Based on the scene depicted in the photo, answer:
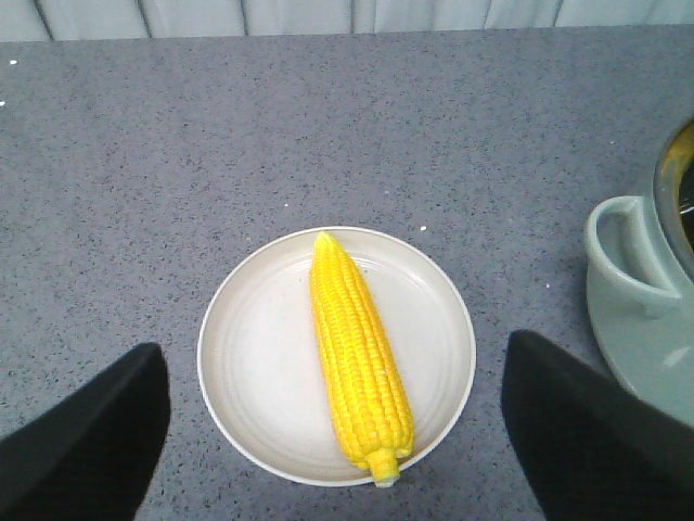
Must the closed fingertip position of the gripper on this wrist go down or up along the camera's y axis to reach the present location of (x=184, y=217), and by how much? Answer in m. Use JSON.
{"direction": "up", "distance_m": 0.049}

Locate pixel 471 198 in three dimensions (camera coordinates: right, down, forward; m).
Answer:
(0.123, -0.036, 0.491)

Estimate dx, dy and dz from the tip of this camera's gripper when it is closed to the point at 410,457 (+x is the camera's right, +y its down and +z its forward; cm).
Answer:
(4.7, 10.6, 21.8)

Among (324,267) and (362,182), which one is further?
(362,182)

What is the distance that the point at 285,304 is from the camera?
42.0cm

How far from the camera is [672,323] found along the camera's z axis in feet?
0.970

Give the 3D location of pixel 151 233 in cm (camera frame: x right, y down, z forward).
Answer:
(-16.2, -0.4, 47.9)

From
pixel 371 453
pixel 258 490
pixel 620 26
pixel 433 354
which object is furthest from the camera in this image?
pixel 620 26

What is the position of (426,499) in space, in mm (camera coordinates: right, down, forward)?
(58, 164, 342)

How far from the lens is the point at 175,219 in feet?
1.599

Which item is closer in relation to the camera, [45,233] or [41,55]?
[45,233]

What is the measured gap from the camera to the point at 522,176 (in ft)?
1.653

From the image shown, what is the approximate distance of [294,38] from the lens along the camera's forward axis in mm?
649

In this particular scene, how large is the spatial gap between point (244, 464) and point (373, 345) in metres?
0.116

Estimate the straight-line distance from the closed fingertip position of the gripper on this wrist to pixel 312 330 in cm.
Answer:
29.0

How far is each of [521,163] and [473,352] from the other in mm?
223

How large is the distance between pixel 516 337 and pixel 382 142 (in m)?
0.438

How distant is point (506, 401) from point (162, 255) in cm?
39.1

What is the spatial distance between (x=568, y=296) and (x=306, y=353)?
8.24 inches

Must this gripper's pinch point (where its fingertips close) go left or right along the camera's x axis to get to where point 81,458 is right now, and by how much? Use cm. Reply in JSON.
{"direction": "left", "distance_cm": 3.8}

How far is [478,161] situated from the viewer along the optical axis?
0.518 m

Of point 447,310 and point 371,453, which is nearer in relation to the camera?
point 371,453

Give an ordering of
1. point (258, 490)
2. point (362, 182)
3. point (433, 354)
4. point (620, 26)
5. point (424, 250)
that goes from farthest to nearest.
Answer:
point (620, 26) > point (362, 182) > point (424, 250) > point (433, 354) > point (258, 490)

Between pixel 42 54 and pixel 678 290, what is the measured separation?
0.682 metres

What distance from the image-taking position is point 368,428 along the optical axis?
0.318m

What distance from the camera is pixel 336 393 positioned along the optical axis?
33.9 cm

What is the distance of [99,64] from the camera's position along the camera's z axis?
2.071 feet
